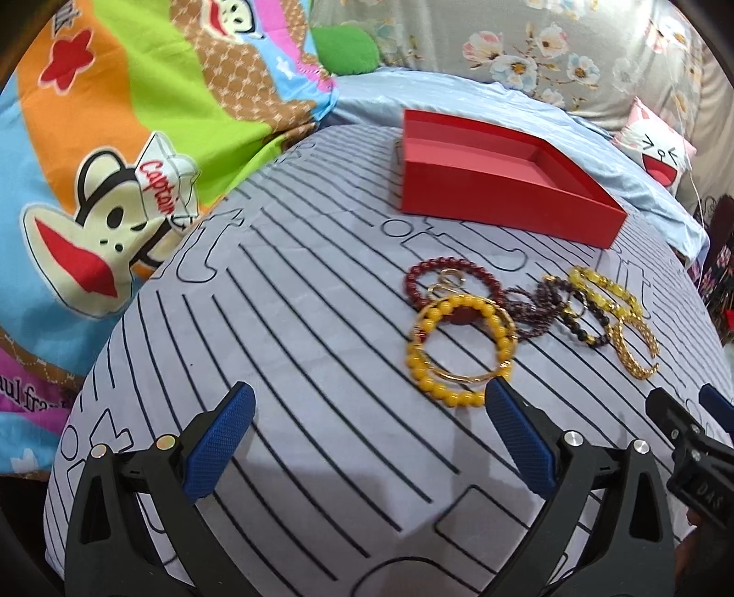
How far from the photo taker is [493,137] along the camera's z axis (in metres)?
0.37

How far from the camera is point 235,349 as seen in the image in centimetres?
14.6

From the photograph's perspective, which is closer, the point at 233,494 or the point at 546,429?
the point at 546,429

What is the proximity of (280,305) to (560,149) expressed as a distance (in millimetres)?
621

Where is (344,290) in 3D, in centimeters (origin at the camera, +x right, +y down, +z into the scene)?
(-1.5, -0.5, 17.8)

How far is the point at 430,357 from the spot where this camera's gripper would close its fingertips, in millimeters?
40

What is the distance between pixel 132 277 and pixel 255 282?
0.592 feet

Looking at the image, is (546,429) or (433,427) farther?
(433,427)

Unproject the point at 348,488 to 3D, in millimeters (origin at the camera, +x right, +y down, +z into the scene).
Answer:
(-8, 83, 103)

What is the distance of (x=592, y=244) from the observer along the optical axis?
224 mm

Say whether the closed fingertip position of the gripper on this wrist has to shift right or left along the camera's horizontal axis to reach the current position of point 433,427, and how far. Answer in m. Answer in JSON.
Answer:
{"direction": "right", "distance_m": 0.032}

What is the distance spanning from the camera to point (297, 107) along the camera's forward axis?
0.38 m

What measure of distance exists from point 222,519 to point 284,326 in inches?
4.41

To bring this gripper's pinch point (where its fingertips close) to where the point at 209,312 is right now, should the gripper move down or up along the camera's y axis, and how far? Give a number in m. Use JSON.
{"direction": "up", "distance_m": 0.025}

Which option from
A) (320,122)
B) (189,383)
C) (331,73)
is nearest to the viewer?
(189,383)

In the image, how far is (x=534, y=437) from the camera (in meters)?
0.07

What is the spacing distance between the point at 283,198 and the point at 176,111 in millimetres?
213

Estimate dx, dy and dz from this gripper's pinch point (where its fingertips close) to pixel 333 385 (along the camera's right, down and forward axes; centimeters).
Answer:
(-1.7, 0.9, 0.6)

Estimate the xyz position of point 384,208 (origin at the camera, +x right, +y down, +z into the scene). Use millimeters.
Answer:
(16, -80, 243)

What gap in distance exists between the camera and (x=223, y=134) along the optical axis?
28.6 cm

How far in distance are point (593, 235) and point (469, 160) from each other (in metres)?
0.20

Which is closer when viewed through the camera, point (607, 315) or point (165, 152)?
point (607, 315)

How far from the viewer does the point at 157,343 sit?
14.2cm

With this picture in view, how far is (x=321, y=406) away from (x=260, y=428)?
0.107 ft

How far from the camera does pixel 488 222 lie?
23.4cm

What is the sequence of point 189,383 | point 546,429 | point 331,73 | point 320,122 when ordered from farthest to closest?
point 331,73 → point 320,122 → point 189,383 → point 546,429

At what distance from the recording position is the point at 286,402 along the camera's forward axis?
5.07 inches
